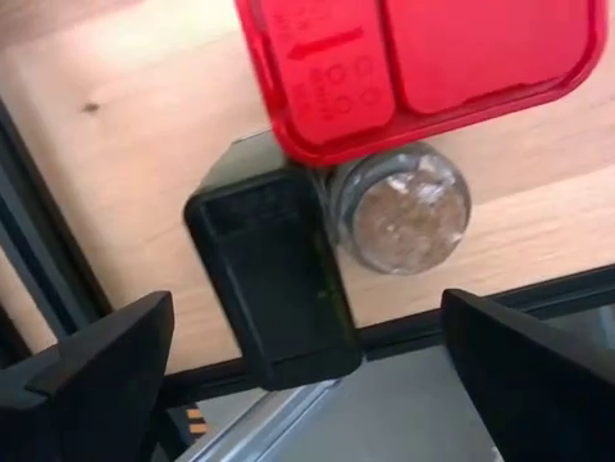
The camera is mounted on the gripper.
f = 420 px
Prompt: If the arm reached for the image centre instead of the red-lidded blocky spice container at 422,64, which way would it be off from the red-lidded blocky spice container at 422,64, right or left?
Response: Left.

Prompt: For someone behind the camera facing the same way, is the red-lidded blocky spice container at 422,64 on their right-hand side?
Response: Yes.

